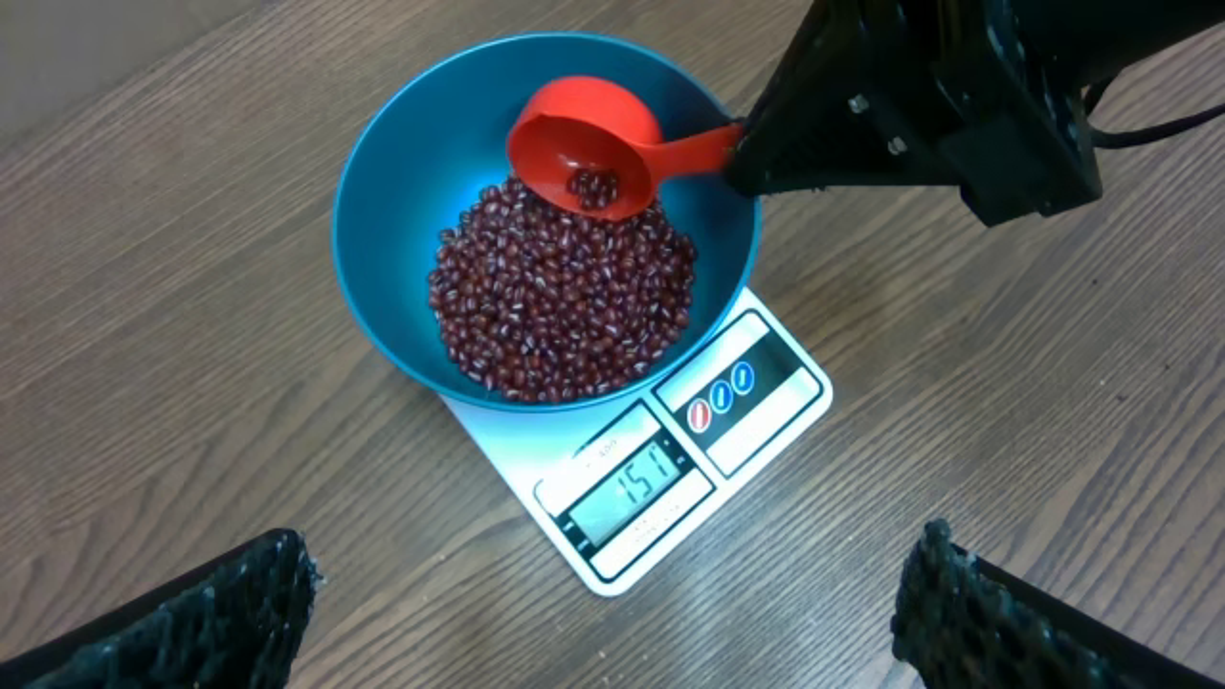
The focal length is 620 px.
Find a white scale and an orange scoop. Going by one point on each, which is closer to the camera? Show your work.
White scale: at (623, 467), depth: about 29.3 cm
Orange scoop: at (584, 127), depth: about 24.1 cm
Compare the depths: 24.1 < 29.3
Answer: orange scoop
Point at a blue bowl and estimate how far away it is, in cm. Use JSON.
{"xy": [427, 155], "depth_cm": 28.0}
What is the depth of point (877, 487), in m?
0.304
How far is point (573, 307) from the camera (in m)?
0.275
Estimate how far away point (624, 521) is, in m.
0.286
